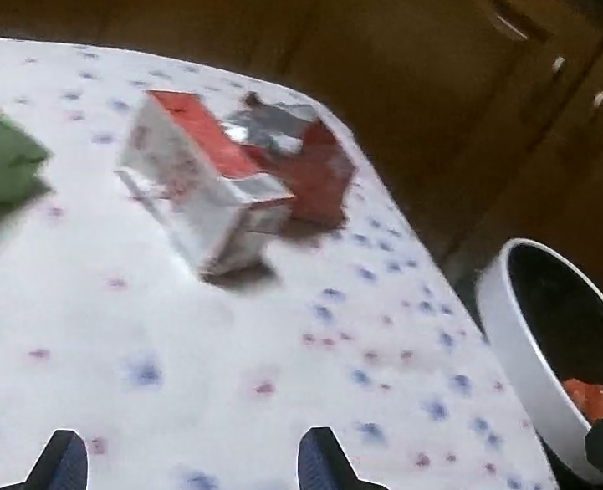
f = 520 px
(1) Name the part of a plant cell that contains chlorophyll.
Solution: Chlorophyll is found in the chloroplasts.
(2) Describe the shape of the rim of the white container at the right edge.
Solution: The rim is rounded, like a circle or an oval.
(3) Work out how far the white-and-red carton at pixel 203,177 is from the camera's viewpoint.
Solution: Approximately 0.218 m.
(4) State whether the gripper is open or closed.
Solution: It is open.
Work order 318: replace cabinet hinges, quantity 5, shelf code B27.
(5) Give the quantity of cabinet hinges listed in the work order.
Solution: The work order lists 5 cabinet hinges.
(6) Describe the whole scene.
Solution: A table with a white cover patterned in small blue and pink spots holds a white-and-red carton, a crumpled red and silver wrapper, and part of something green at the left edge. A white container with a dark inside stands beside the table on the right, with something orange-red in it. Brown wooden cabinets fill the background, and two dark gripper fingertips show at the bottom.
